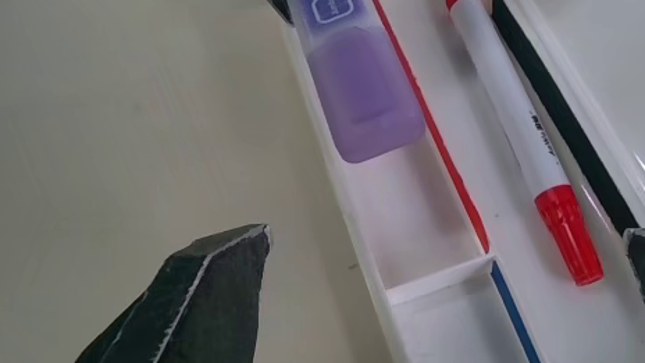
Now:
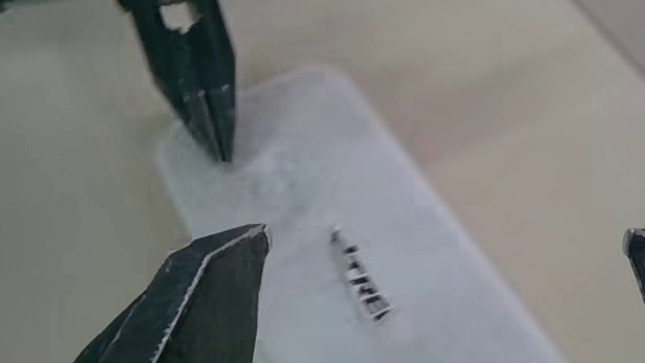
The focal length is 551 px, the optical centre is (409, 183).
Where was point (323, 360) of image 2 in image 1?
[402, 273]
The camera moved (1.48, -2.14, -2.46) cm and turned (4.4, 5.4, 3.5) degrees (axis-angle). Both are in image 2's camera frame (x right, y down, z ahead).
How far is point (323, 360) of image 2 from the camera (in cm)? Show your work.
Same point in image 1: (402, 273)
Lens distortion: small
Corrected for the turn = (402, 273) rotated by (-4.4, -5.4, -3.5) degrees = (356, 320)
Disparity in y = 320 − 360 = -40 px
Pixels from centre = 320 − 183 = 137 px
Depth = (focal length × move down − pixels from centre × move ahead) ÷ disparity = (551 × (-2.14) − 137 × (-2.46)) ÷ (-40) = (-1179.14 − (-337.02)) ÷ (-40) = -842.12 ÷ (-40) = 21.1 cm
